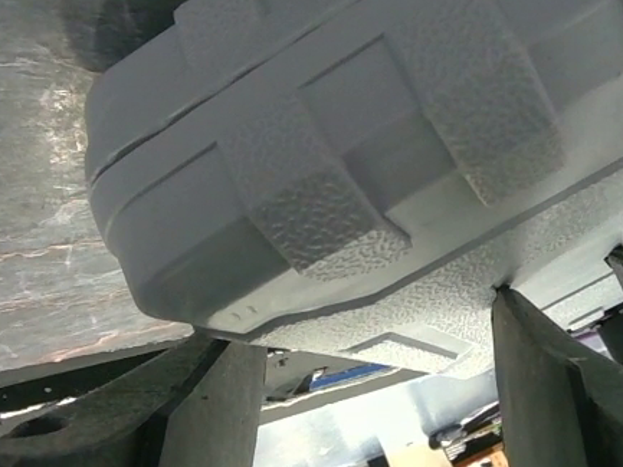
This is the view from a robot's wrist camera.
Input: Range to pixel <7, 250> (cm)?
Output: about 14.5 centimetres
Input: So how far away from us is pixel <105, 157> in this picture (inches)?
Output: about 3.3 inches
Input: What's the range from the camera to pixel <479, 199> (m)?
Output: about 0.084 metres
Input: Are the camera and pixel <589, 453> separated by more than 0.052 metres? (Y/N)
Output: Y
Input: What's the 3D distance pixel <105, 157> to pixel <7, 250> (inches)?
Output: about 2.9 inches
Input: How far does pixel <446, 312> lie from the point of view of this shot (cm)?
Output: about 13.2 centimetres
